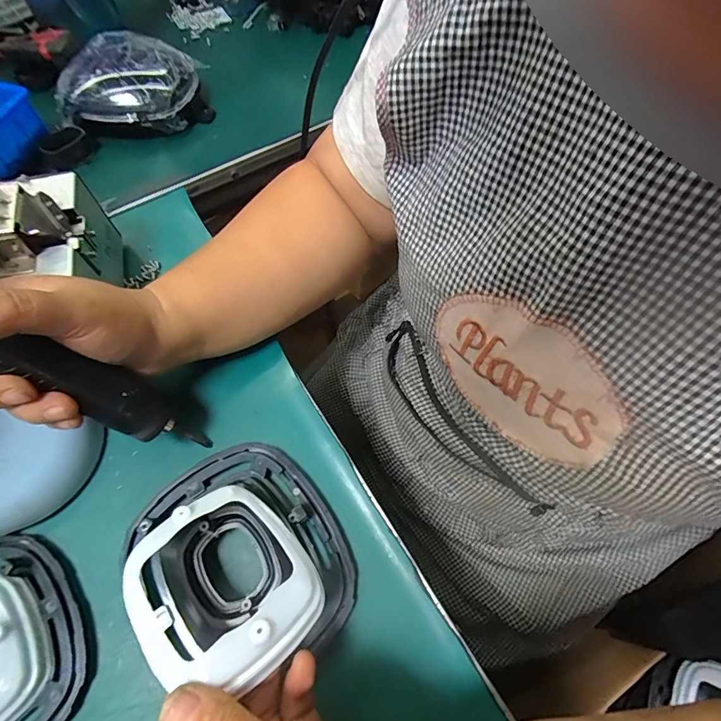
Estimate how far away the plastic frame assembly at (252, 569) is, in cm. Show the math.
Edge pixels: (134, 636), (334, 515)
Actual size ≈ 13.8 cm
Size in the image = √((334 − 134)² + (636 − 515)²) = 234 px
Focal length ≈ 410 px
Depth = focal length × actual size ÷ size in the image = 410 × 13.8 ÷ 234 = 24.2 cm
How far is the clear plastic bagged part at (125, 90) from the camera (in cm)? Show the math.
Edge pixels: (59, 109), (214, 109)
Actual size ≈ 16.6 cm
Size in the image = 214 − 59 = 155 px
Depth = focal length × actual size ÷ size in the image = 410 × 16.6 ÷ 155 = 43.9 cm
